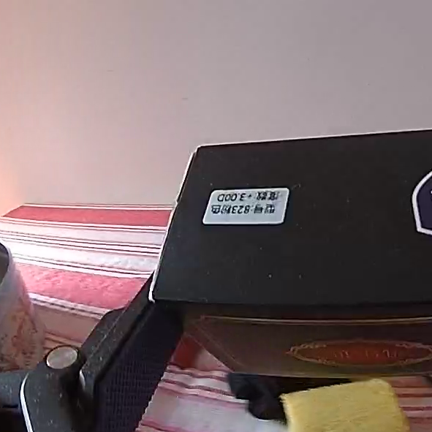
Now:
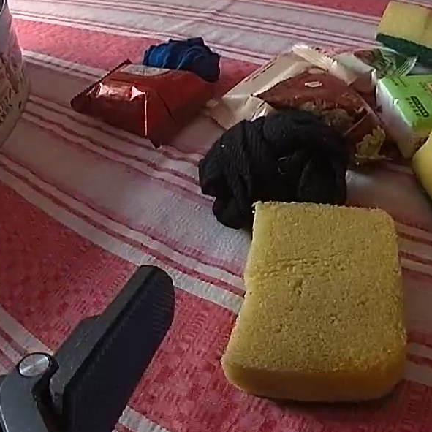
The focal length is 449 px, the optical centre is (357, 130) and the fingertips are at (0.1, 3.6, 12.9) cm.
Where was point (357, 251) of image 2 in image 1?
[367, 409]
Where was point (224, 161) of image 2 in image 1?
[245, 371]
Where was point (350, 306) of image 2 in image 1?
out of view
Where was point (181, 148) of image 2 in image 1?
[202, 368]
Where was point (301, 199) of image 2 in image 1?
[316, 385]
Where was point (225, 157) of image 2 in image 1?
[245, 369]
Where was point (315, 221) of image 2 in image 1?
[330, 397]
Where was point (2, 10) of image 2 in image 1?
[11, 260]
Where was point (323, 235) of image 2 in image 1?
[339, 405]
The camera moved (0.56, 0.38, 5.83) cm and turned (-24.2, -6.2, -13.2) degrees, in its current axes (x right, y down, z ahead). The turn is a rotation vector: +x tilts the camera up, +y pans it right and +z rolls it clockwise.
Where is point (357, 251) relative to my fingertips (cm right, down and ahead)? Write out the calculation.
Same point in image 1: (367, 409)
Lens distortion: too large to triangulate
Depth ≈ 13.7 cm
Right of the camera = (x - centre x) · depth / focal length = (357 - 357) · 13.7 / 449 = 0.0 cm
Down from the camera = (y - centre y) · depth / focal length = (251 - 130) · 13.7 / 449 = 3.7 cm
Offset = (right, down, depth) - fingertips = (0.0, 3.7, 13.7) - (0.1, 3.6, 12.9) = (-0.1, 0.1, 0.8) cm
If I closed now, would that point be between the fingertips? maybe
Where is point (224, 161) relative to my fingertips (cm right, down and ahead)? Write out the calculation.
Same point in image 1: (245, 371)
Lens distortion: too large to triangulate
Depth ≈ 17.3 cm
Right of the camera ≈ -5.3 cm
Down from the camera ≈ 1.2 cm
Offset = (right, down, depth) - fingertips = (-5.3, 1.2, 17.3) - (0.1, 3.6, 12.9) = (-5.4, -2.4, 4.4) cm
If I closed now, would that point be between the fingertips? no
